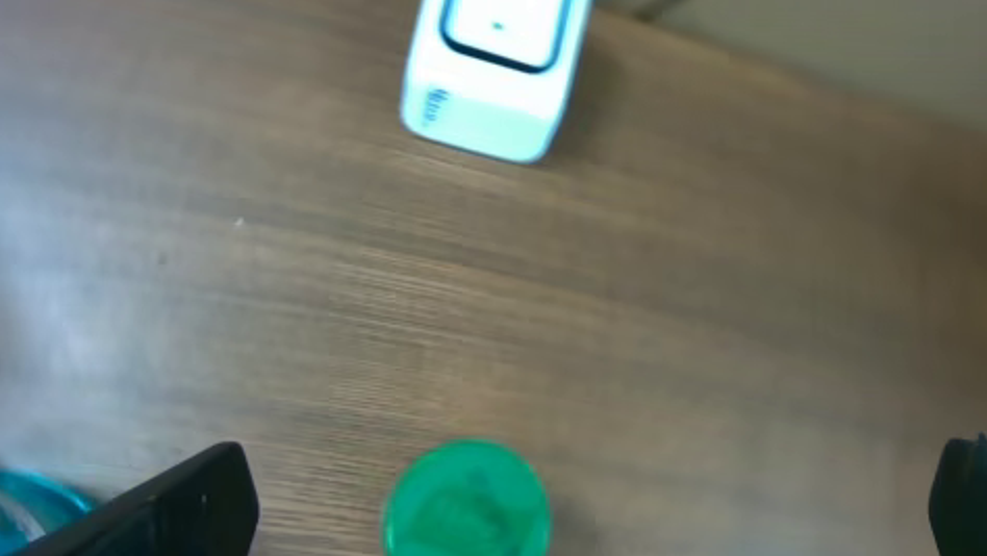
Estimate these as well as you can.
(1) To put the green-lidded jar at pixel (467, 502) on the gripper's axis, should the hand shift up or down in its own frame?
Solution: Down
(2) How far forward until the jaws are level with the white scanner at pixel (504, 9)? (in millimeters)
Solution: 340 mm
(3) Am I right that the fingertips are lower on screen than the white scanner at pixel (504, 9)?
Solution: Yes
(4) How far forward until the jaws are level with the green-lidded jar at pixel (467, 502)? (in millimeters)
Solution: 128 mm
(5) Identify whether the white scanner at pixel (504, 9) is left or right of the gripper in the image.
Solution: Left
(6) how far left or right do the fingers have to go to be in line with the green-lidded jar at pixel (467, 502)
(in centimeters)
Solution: 5.2 cm to the left
